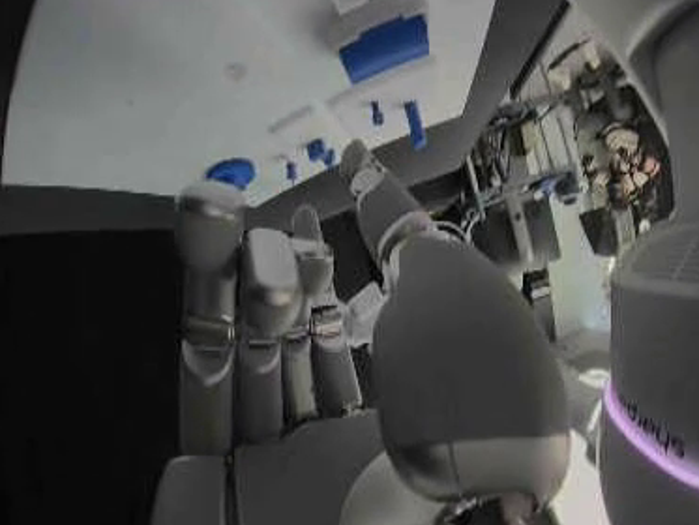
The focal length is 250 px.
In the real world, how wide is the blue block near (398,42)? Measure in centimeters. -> 2.6 cm
